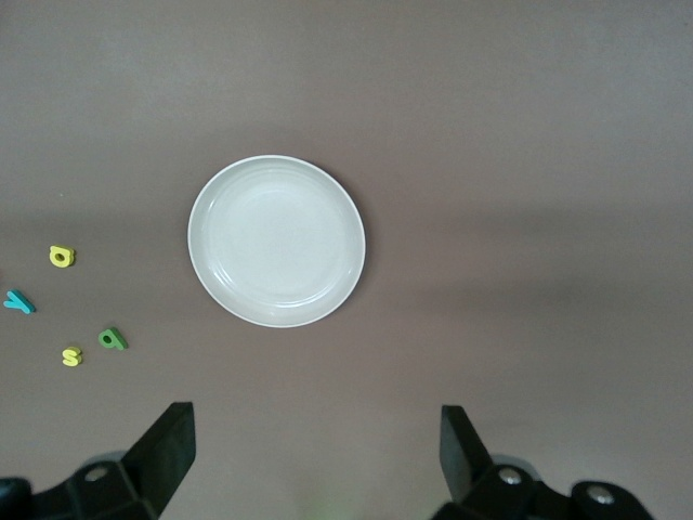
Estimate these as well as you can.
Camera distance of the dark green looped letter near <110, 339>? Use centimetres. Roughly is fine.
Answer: Depth: 54 cm.
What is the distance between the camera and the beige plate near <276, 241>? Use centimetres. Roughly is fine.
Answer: Roughly 49 cm from the viewpoint.
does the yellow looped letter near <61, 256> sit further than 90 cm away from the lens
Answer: No
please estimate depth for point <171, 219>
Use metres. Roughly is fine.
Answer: Estimated at 0.49 m.
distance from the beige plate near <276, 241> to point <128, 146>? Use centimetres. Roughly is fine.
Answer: That's roughly 19 cm.
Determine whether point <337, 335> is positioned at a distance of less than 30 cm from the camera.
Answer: No
